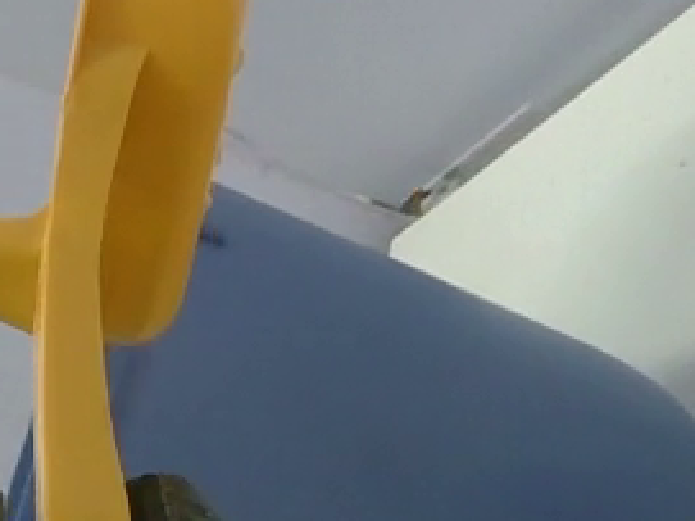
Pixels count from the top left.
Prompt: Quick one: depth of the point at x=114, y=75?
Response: Approximately 18.8 centimeters.

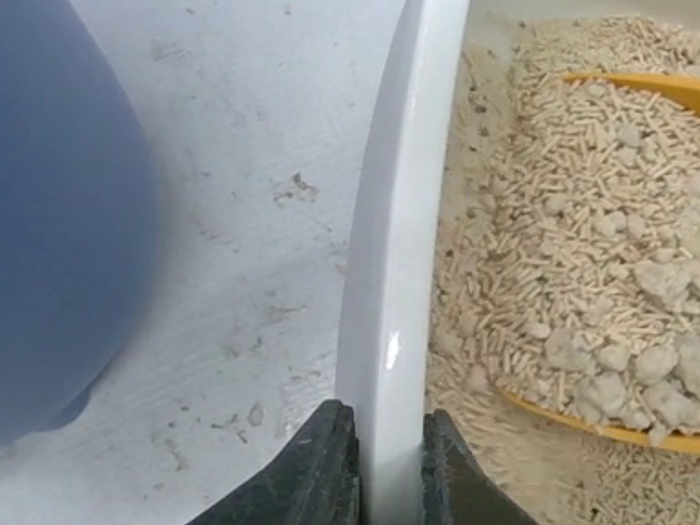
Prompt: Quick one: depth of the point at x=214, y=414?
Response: Approximately 35.2 centimeters.

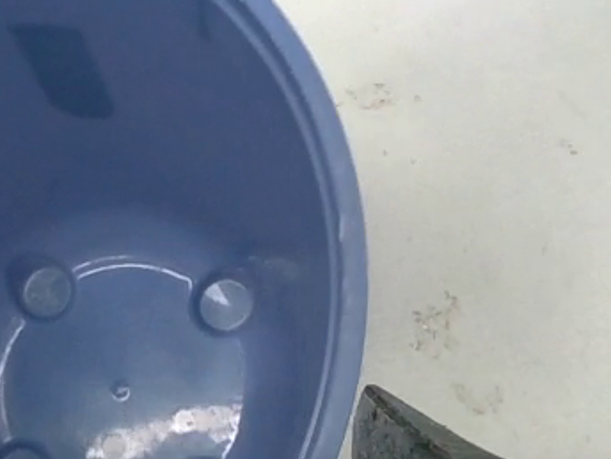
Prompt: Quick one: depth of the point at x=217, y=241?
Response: Approximately 42.1 centimeters.

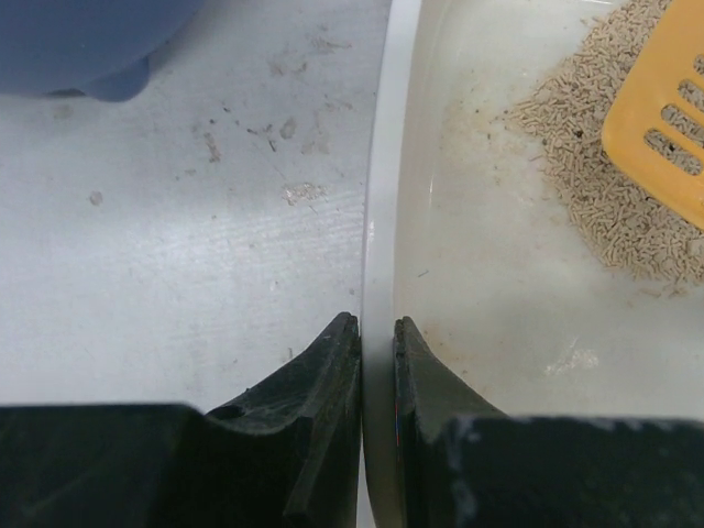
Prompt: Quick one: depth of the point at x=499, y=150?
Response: Approximately 22.0 centimeters.

